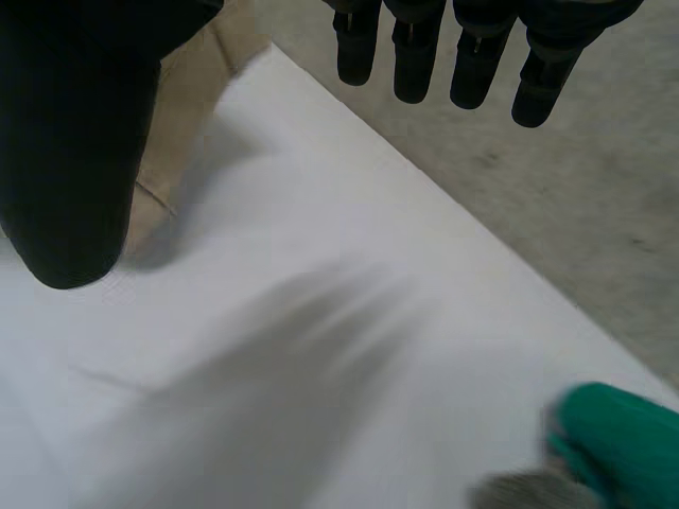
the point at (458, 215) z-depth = 22.3 in
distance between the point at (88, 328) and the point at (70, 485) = 2.8 in
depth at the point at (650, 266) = 19.2 in
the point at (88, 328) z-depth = 8.0 in
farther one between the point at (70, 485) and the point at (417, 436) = The point at (417, 436)
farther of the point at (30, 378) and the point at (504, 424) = The point at (504, 424)
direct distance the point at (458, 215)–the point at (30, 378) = 19.7 in
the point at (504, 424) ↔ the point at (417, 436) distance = 3.4 in
